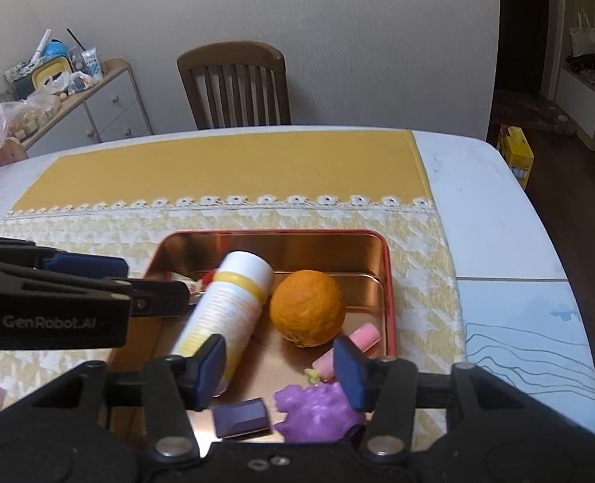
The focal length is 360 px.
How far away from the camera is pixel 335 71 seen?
3.573 ft

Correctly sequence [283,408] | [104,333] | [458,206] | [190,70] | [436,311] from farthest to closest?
[190,70], [458,206], [436,311], [283,408], [104,333]

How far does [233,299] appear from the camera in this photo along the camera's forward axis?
0.818 ft

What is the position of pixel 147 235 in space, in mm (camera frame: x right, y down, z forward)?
(-174, -9, 391)

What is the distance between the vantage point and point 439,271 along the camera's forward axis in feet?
1.011

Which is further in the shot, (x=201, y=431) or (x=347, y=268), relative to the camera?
(x=347, y=268)

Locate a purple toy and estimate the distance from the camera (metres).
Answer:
(318, 413), 0.180 metres

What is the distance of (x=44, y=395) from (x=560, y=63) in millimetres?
3137

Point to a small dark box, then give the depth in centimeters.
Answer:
(239, 418), 21.1 centimeters

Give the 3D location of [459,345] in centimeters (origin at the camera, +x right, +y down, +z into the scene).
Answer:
(12.8, 8.0, 25.3)

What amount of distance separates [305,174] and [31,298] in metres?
0.377

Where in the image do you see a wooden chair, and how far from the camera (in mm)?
(236,86), 1107 mm

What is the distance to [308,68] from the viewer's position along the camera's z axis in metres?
1.095

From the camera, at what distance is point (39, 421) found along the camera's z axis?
5.0 centimetres

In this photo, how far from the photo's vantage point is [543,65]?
82.83 inches

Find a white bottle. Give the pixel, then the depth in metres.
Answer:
(226, 312), 0.241 metres

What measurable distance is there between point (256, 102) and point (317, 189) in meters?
0.811

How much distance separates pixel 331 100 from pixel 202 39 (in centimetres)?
49.2

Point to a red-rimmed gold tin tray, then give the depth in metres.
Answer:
(270, 233), 0.281 metres

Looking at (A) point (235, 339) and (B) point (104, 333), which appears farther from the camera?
(A) point (235, 339)

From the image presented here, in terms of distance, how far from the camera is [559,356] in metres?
0.231

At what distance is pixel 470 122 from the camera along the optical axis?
1.141m
